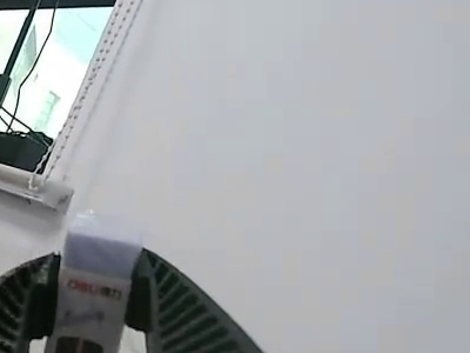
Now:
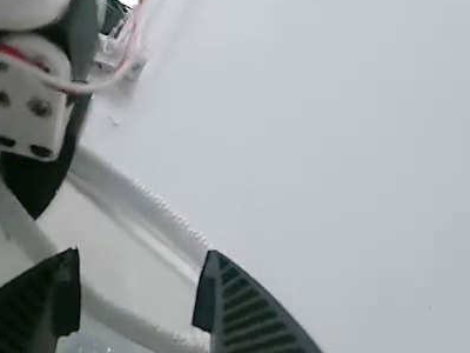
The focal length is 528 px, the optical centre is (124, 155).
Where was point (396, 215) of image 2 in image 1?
[352, 338]
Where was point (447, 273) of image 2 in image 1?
out of view
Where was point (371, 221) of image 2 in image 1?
[330, 347]
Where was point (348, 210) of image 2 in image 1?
[305, 337]
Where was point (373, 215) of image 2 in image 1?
[330, 341]
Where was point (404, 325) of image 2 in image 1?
out of view
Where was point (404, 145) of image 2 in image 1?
[343, 264]
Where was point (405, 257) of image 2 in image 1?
out of view
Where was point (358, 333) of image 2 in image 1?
out of view
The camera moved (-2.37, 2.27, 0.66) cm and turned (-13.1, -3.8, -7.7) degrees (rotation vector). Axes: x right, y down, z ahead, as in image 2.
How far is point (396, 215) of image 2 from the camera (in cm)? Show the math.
Match in image 1: (352, 338)
Lens distortion: small
With the camera's turn undone = (352, 338) rotated by (13.1, 3.8, 7.7) degrees = (362, 244)
Shift in x = 362 − 396 = -34 px
Pixels from centre = 362 − 124 = 238 px
Depth = (focal length × move right − pixels from centre × move ahead) ÷ shift = (528 × (-2.37) − 238 × 0.66) ÷ (-34) = (-1251.36 − 157.08) ÷ (-34) = -1408.44 ÷ (-34) = 41.4 cm
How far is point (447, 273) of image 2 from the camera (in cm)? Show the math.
Match in image 1: out of view, so can't triangulate
Estimated depth ≈ 38.8 cm
